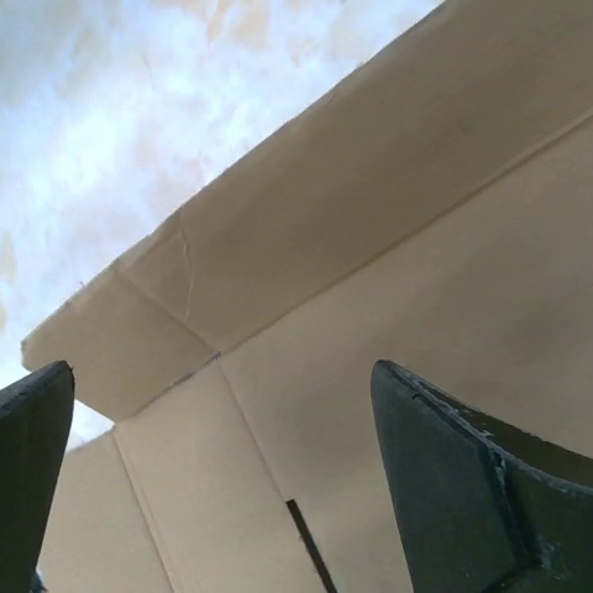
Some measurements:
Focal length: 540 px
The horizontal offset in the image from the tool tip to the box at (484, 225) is 4 inches to the right.
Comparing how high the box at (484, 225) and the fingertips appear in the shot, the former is higher.
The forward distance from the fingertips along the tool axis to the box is 2 inches.
